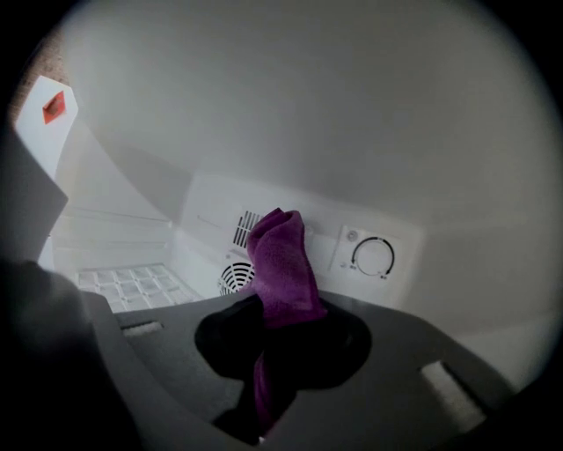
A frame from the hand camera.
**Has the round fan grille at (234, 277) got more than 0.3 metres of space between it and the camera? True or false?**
False.

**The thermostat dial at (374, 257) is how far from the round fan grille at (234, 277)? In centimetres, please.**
15.9 centimetres.

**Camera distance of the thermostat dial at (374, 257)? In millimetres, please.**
118 millimetres.

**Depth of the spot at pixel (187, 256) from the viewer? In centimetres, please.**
18.5 centimetres.

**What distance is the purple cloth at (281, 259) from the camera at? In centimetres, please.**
9.3 centimetres.

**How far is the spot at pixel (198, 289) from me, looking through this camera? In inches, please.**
6.7 inches.

